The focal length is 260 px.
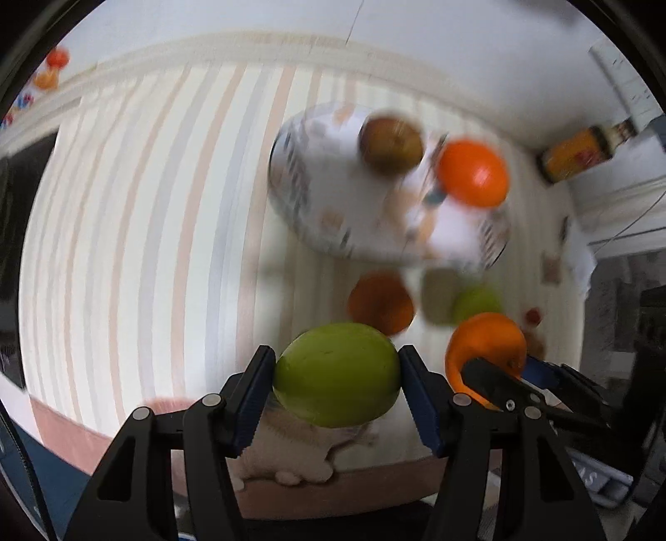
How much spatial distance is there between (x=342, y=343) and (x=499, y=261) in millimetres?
298

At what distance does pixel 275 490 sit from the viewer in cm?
20.8

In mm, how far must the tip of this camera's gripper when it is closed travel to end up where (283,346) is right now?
109

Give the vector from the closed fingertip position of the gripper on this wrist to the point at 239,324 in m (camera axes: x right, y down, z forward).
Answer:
(-0.086, 0.003, 0.087)

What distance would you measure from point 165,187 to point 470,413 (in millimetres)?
294

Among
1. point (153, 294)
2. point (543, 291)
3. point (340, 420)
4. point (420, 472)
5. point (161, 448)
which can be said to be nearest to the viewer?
point (161, 448)

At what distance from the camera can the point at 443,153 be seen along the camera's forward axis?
0.22m

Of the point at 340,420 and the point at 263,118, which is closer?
the point at 340,420

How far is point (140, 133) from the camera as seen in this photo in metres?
0.20

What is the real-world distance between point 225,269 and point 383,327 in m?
0.15

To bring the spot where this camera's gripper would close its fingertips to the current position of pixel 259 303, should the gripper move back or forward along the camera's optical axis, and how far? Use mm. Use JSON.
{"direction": "forward", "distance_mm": 93}

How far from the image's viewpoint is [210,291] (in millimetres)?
213

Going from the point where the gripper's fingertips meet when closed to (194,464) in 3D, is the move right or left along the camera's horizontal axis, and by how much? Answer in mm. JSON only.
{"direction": "left", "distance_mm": 35}

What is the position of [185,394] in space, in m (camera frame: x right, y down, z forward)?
(-0.145, 0.108, 0.199)

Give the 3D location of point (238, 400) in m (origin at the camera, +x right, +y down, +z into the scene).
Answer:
(-0.032, 0.039, 0.075)

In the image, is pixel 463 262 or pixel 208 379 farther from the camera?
pixel 463 262

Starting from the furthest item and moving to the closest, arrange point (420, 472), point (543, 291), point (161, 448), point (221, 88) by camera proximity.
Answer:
1. point (543, 291)
2. point (420, 472)
3. point (221, 88)
4. point (161, 448)

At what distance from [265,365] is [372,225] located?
0.604ft

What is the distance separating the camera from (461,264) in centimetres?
24.9

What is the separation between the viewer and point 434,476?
0.25 metres

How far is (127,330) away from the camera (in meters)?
0.19

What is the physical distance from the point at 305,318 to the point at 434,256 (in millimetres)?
145

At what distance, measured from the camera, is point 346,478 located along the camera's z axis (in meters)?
0.23

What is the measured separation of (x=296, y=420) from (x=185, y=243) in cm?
20.1

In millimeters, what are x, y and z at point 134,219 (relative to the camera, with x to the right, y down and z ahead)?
(-207, -65, 196)

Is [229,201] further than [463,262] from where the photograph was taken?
No

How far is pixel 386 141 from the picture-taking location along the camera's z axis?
19.7cm
